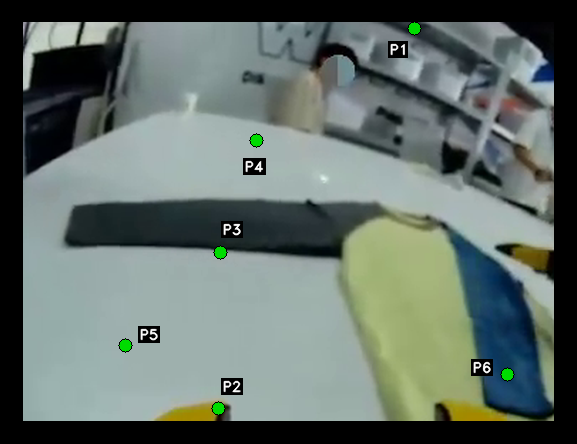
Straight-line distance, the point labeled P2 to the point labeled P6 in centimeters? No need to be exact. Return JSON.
{"estimate_cm": 27}
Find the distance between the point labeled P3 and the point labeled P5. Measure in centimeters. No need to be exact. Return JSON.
{"estimate_cm": 14}
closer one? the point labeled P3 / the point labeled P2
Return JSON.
{"estimate": "point labeled P2"}
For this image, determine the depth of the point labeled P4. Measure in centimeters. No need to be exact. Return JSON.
{"estimate_cm": 80}
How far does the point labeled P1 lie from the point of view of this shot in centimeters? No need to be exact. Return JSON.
{"estimate_cm": 218}
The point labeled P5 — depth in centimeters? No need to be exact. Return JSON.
{"estimate_cm": 17}
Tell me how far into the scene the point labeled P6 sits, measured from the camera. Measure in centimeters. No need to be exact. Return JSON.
{"estimate_cm": 20}
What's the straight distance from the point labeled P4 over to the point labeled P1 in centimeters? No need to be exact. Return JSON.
{"estimate_cm": 237}
